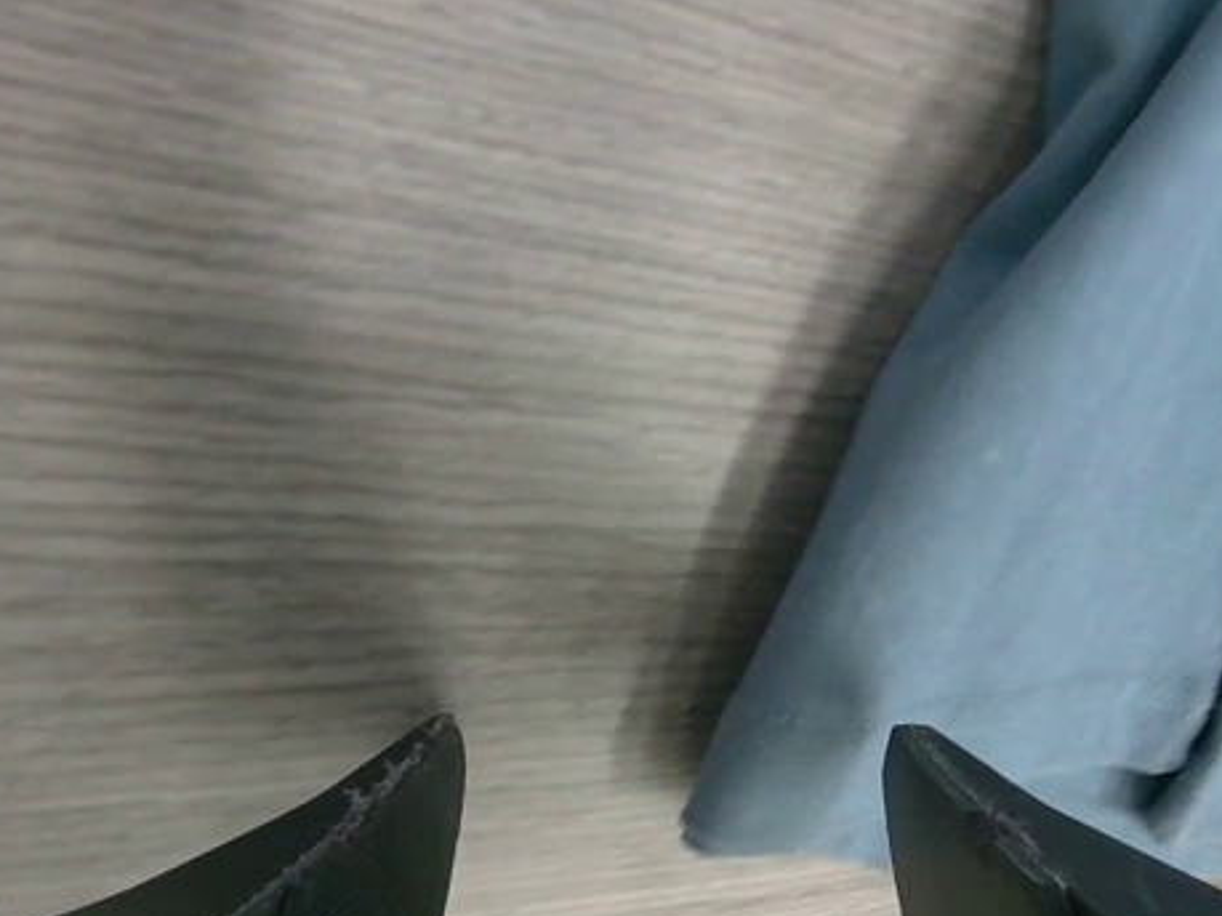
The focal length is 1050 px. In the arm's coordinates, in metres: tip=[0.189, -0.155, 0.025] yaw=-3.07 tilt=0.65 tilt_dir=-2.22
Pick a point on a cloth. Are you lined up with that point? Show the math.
Cloth: at (1183, 531)
Going straight down, the gripper lands at: (631, 697)
Offset right in the image: about 0.108 m
Offset up in the image: about 0.014 m
Image right, in the arm's axes = (cos(yaw), sin(yaw)) = (cos(-3.07), sin(-3.07)) = (-0.997, -0.072)
Image up, in the arm's axes = (-sin(yaw), cos(yaw)) = (0.072, -0.997)
Move = offset right * image right + offset up * image up = 0.108 * (-0.997, -0.072) + 0.014 * (0.072, -0.997) = (-0.107, -0.022) m
Goal = tip + move = (0.189, -0.155) + (-0.107, -0.022) = (0.082, -0.177) m
Distance to move = sqrt((-0.107)^2 + (-0.022)^2) = 0.109 m
Lined up (within 0.02 m)? 0.109 >= 0.02, so no
